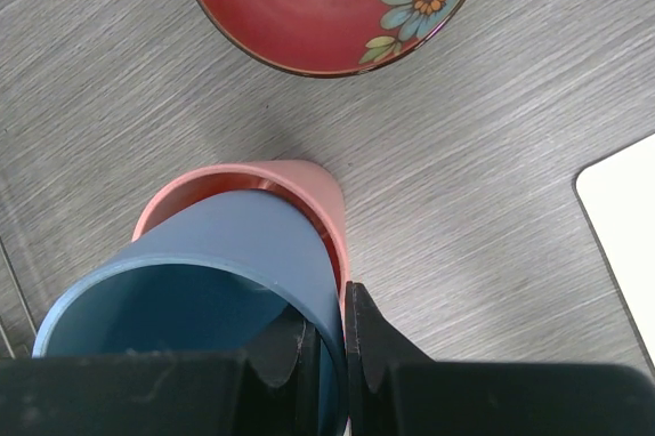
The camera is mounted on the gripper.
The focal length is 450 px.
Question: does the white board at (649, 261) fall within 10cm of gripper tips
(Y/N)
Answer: N

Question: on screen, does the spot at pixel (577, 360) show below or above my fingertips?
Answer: Below

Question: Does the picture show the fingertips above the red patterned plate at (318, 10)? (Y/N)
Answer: N

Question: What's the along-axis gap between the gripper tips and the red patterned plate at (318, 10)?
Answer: 152mm

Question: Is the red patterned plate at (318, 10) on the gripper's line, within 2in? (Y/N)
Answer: Y

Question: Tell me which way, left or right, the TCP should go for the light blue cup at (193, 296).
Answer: Left

